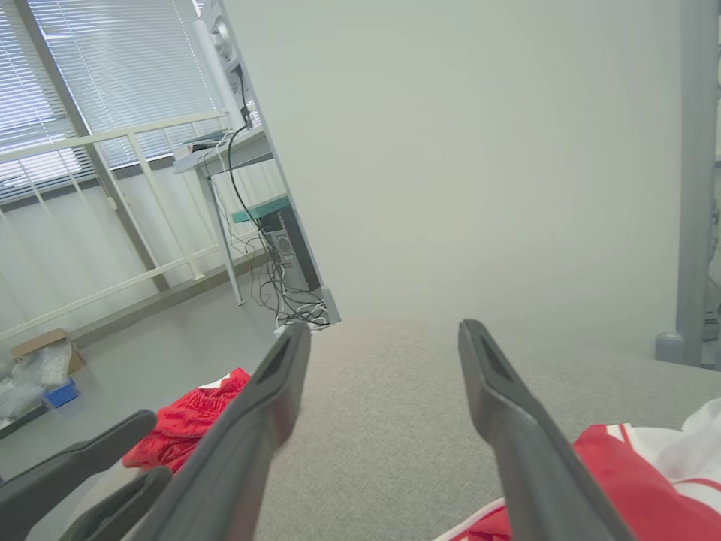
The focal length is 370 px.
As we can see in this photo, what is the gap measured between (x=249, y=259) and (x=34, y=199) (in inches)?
47.37

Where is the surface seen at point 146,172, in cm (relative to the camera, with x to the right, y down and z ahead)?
(-133.6, -61.0, 243.2)

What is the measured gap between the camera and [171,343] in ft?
6.501

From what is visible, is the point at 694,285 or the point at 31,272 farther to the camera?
the point at 31,272

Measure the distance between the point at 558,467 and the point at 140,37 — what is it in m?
3.028

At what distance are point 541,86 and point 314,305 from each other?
1.310 metres

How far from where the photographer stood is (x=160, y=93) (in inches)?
96.95

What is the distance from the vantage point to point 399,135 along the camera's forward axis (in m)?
0.762

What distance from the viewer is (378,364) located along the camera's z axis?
1.483ft

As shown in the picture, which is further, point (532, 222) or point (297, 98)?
point (297, 98)

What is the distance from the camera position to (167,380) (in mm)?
1564

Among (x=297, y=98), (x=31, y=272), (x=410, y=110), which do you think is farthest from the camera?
(x=31, y=272)

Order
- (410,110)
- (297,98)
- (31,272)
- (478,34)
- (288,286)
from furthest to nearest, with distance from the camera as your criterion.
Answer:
1. (31,272)
2. (288,286)
3. (297,98)
4. (410,110)
5. (478,34)

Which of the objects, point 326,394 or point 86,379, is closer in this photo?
point 326,394

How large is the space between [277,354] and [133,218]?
2.773 m

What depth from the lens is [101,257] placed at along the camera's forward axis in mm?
2366

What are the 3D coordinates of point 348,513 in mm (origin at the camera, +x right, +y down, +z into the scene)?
(-9, 179, 259)

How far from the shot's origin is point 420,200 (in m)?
0.782

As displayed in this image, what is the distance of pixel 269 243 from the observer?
1.825 m

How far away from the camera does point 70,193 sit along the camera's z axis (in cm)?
226.8

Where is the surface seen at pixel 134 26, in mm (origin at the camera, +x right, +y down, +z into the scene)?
(-1333, -1440, 2323)

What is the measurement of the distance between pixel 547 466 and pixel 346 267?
101.1cm

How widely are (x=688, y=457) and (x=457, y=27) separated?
0.649 meters
